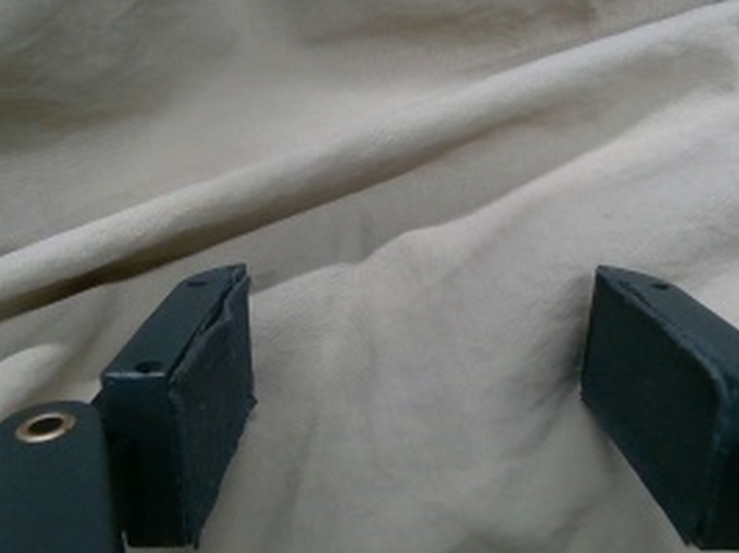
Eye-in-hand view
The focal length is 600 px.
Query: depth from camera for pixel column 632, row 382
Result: The camera sees pixel column 632, row 382 at a depth of 8.8 cm.
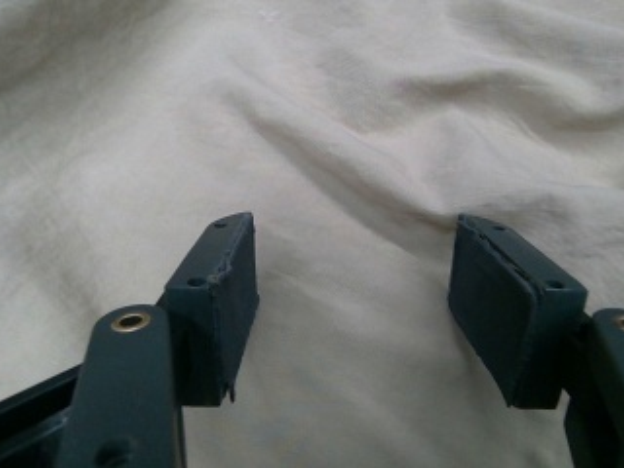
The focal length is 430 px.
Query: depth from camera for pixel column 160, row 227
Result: The camera sees pixel column 160, row 227 at a depth of 14.7 cm.
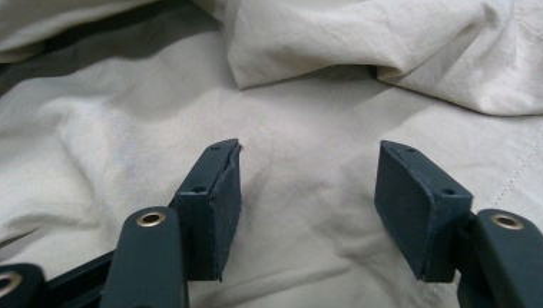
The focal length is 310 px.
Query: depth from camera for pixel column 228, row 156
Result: The camera sees pixel column 228, row 156 at a depth of 9.2 cm.
